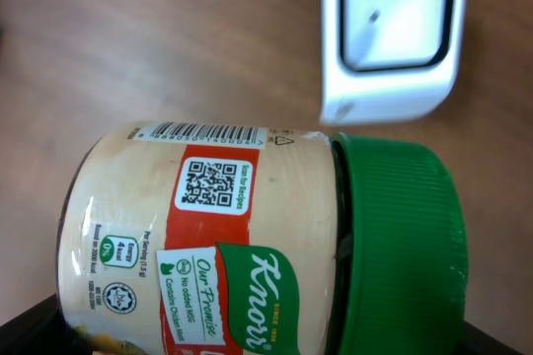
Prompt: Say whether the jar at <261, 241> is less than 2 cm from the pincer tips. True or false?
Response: False

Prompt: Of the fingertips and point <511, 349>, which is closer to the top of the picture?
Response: The fingertips

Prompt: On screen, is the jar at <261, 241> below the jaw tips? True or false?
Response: False

